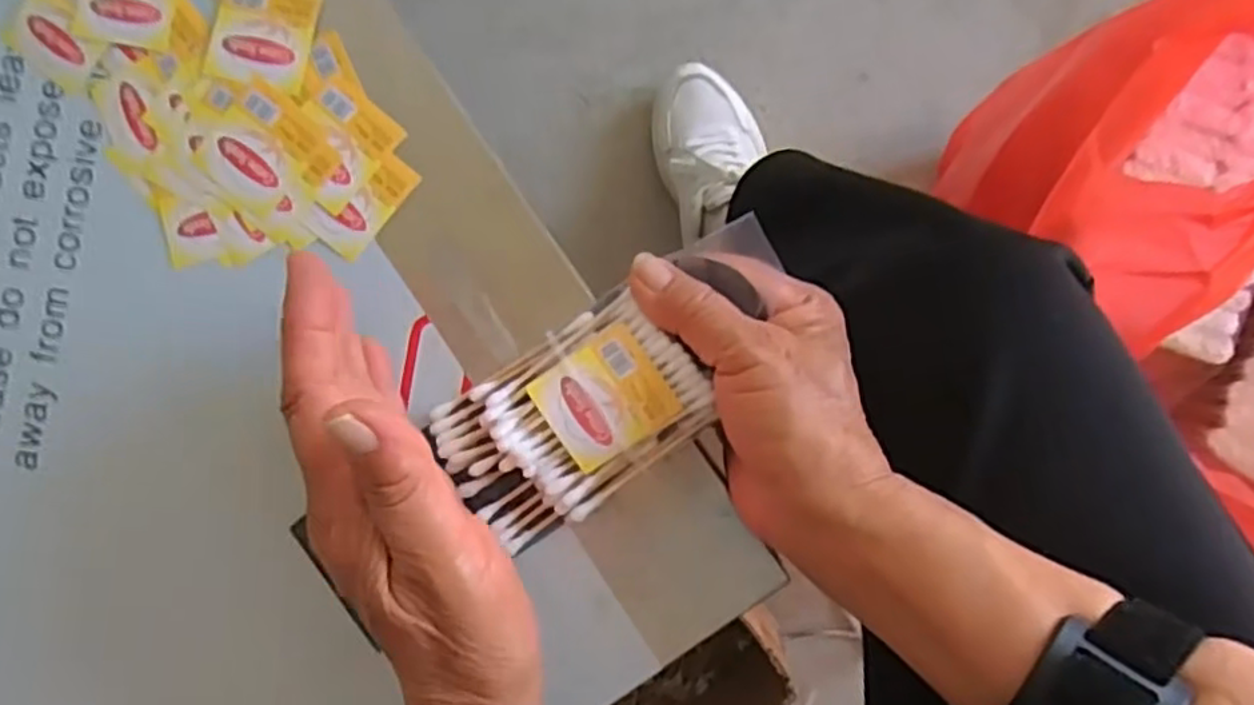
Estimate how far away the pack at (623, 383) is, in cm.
30.6
